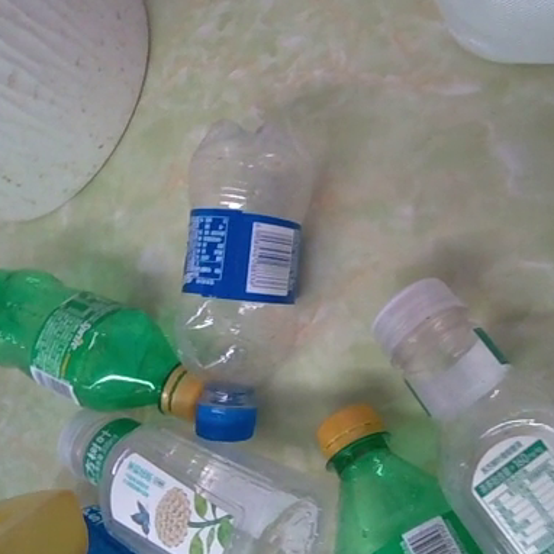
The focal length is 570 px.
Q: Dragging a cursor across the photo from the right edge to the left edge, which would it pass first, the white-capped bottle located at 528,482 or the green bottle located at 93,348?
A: The white-capped bottle
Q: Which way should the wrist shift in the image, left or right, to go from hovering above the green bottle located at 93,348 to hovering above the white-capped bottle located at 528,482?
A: Right
